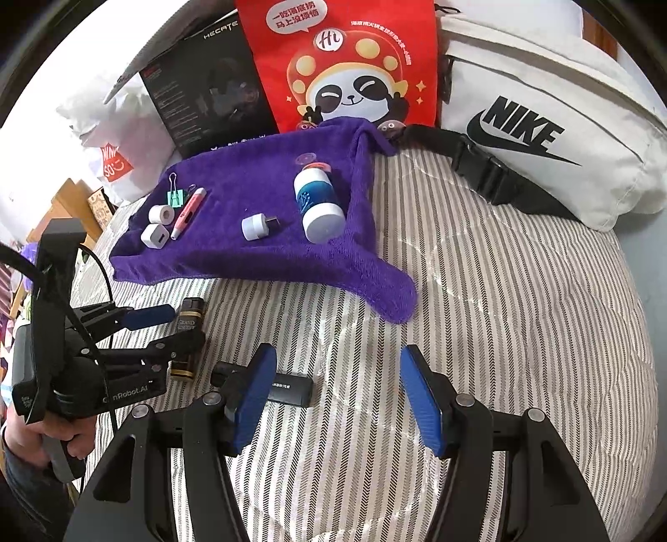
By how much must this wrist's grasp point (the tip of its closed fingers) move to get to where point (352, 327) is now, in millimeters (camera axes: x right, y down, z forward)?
(8, -5, 53)

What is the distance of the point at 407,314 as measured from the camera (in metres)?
0.169

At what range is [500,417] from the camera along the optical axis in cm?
6.6

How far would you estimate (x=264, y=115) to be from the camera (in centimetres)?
31.3

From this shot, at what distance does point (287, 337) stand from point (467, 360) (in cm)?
13.2

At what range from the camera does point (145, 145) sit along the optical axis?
30.7 cm

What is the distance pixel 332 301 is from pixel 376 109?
0.845ft

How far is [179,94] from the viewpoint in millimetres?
262

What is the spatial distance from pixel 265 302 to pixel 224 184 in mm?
214

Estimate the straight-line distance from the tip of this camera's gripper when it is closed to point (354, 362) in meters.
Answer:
0.045

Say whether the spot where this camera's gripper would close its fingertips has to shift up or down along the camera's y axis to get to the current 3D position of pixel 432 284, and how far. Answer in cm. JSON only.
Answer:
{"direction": "up", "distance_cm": 3.6}

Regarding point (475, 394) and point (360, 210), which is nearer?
point (475, 394)

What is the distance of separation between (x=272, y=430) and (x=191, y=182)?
14.89 inches

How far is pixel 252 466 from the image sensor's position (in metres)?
0.137

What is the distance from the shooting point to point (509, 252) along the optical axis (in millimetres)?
192

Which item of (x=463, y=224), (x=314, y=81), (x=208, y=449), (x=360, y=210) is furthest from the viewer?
(x=314, y=81)

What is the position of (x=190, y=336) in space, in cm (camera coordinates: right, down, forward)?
(-12.1, 4.3, 18.0)

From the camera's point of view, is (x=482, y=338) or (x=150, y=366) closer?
(x=150, y=366)

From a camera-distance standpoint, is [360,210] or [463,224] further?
[463,224]

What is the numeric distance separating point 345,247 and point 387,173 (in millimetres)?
151

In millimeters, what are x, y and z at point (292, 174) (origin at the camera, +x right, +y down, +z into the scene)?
(-57, -134, 291)

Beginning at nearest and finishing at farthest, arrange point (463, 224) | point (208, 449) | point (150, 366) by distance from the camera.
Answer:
point (208, 449)
point (150, 366)
point (463, 224)

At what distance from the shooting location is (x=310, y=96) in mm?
266

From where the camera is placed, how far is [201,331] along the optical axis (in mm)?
194

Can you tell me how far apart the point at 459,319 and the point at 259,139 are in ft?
1.084

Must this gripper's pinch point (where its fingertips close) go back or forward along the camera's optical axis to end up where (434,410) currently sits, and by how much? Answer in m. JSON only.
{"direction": "back", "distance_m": 0.057}

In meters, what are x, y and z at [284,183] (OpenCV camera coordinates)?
(-0.065, -0.119, 0.285)
